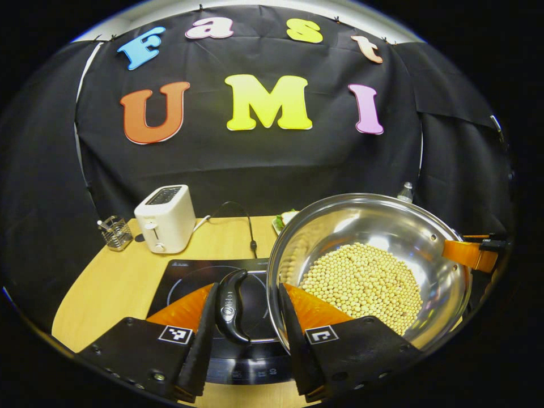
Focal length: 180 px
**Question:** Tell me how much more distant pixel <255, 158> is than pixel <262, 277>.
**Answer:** 35 cm.

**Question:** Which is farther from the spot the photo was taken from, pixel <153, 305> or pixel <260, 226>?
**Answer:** Pixel <260, 226>.

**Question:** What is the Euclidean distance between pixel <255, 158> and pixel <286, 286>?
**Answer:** 63 cm.

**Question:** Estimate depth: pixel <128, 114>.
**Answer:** 46 cm.

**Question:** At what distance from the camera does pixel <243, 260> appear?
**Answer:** 39 cm.

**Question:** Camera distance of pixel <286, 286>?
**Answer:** 13 cm.

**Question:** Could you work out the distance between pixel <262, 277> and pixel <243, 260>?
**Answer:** 7 cm.

